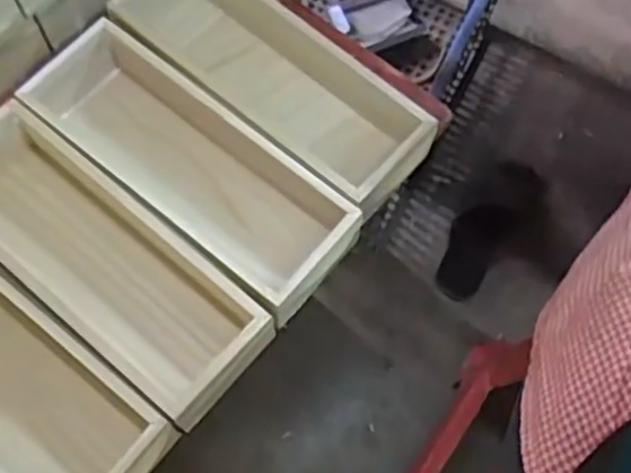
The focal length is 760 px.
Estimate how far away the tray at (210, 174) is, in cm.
63.5
